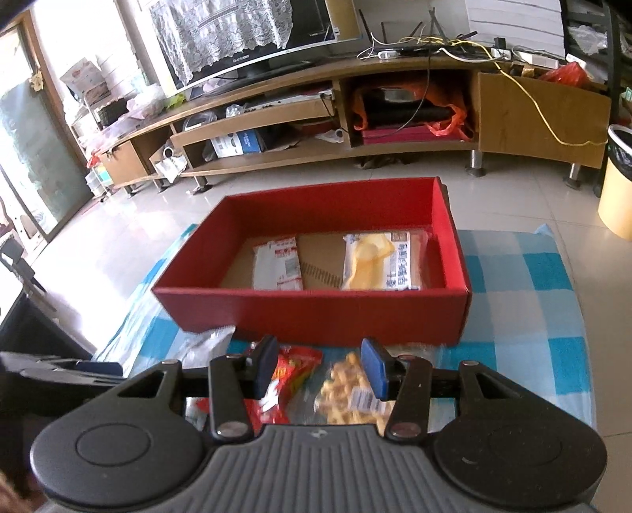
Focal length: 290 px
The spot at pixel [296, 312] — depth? 230 millimetres.
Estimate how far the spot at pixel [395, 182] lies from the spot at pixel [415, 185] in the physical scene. 24 millimetres.
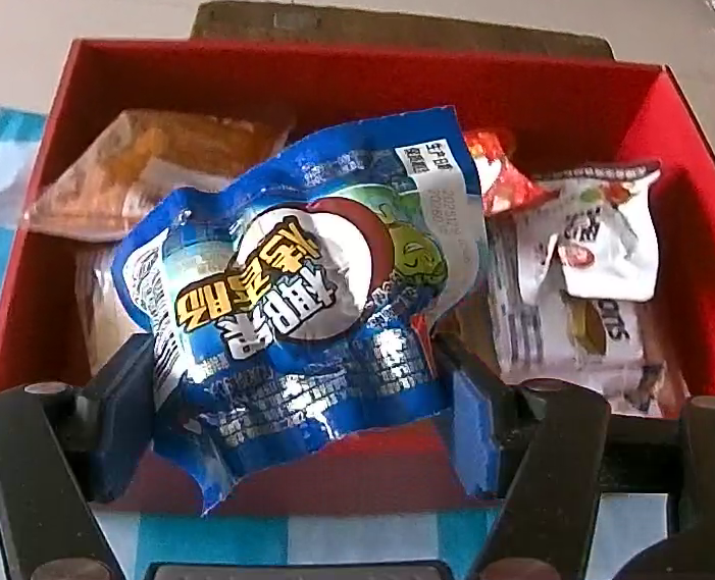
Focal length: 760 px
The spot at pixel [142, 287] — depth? 141 millimetres.
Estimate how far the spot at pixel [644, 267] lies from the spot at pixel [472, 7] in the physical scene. 652 millimetres.
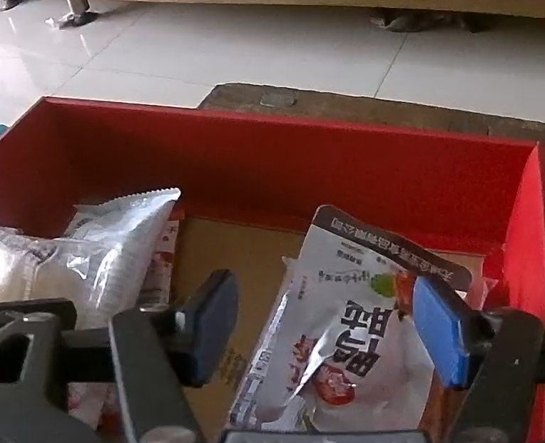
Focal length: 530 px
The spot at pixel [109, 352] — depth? 89 millimetres.
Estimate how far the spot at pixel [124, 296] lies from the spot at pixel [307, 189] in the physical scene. 106 millimetres.
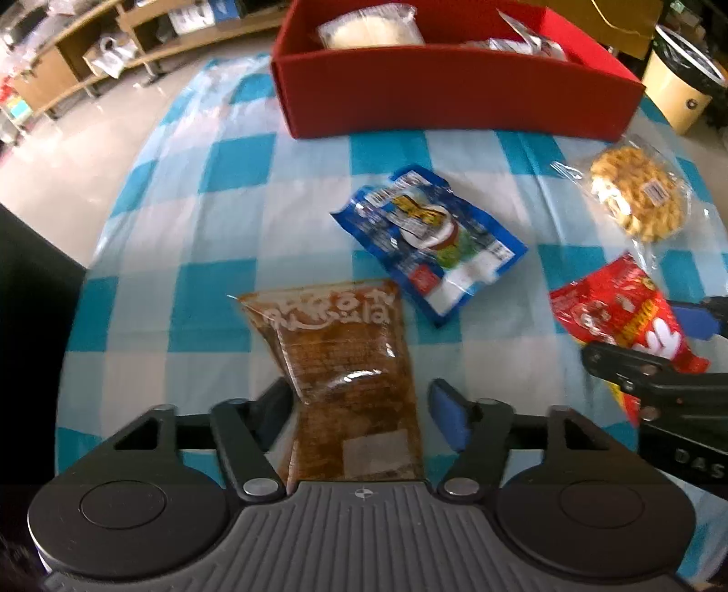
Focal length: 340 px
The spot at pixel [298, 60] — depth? 162 millimetres.
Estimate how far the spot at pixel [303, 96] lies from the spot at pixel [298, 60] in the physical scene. 28 millimetres.
